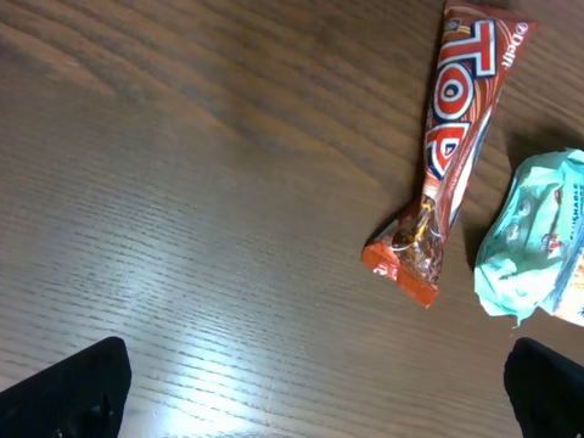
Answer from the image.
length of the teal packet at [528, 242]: 0.11 metres
